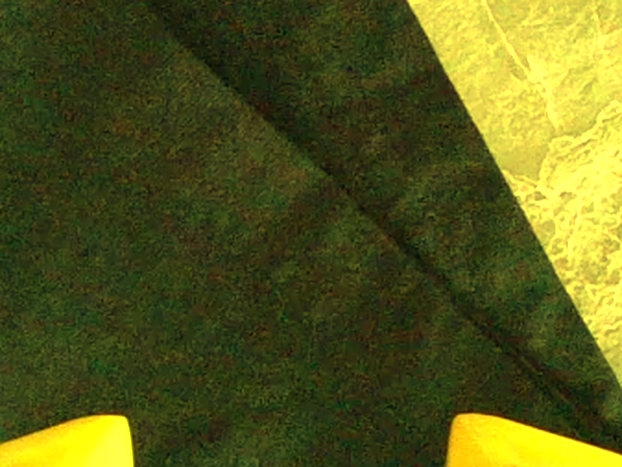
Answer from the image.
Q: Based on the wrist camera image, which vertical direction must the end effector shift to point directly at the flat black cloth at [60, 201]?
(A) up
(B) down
A

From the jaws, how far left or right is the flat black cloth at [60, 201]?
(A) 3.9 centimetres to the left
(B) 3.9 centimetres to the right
A

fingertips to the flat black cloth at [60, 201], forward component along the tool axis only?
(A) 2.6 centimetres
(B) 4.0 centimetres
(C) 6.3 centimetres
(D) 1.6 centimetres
B

